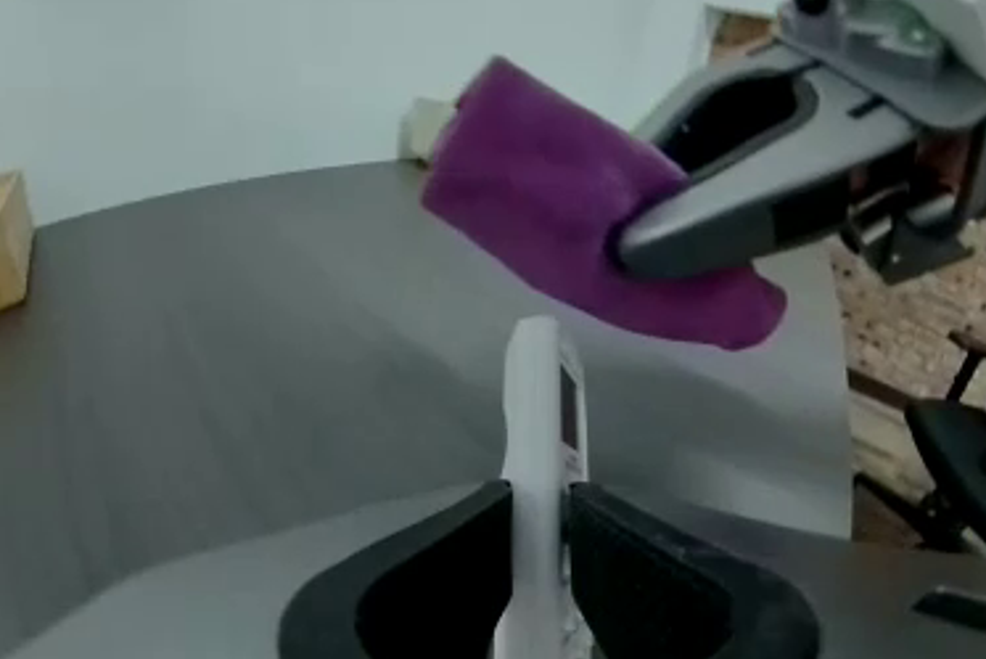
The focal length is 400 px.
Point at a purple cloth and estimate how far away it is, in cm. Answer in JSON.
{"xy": [532, 173], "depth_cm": 11.5}
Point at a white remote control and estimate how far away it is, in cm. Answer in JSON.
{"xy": [543, 644], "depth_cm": 8.6}
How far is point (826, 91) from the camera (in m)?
0.107
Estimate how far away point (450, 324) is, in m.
0.298
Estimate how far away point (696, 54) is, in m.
1.488
